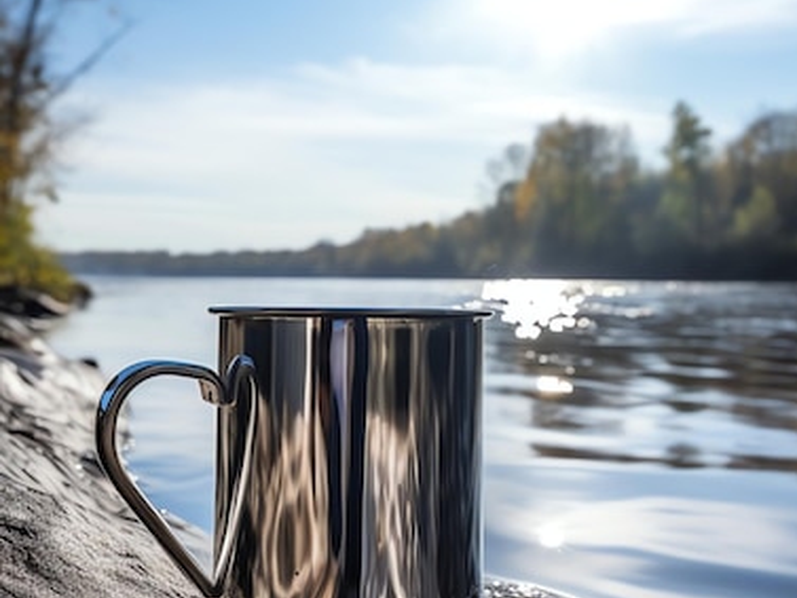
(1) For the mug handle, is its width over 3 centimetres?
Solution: Yep.
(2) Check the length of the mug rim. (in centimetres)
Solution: 8.2 centimetres.
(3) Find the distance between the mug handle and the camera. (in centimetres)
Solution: 42.4 centimetres.
